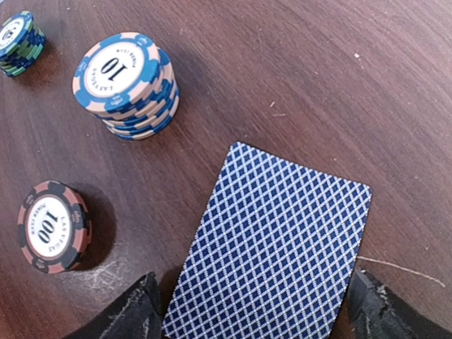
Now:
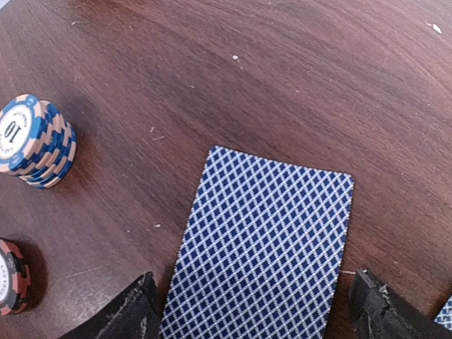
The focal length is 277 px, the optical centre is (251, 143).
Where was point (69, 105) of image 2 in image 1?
[173, 57]
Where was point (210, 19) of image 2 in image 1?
[332, 12]
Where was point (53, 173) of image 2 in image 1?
[149, 125]
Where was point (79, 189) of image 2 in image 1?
[177, 149]
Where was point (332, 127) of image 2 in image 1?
[433, 143]
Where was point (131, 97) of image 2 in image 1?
[249, 66]
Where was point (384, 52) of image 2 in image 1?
out of view
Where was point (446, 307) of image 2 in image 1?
out of view
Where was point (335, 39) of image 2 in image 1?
[440, 63]
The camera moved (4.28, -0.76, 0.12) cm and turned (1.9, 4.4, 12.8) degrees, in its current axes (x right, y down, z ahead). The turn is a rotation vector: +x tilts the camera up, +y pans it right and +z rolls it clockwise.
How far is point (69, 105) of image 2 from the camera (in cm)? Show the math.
In image 1: (173, 57)
Lens distortion: too large to triangulate
Depth ≈ 13.1 cm
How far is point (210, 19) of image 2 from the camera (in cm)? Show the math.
In image 1: (332, 12)
Lens distortion: too large to triangulate
Depth ≈ 15.1 cm
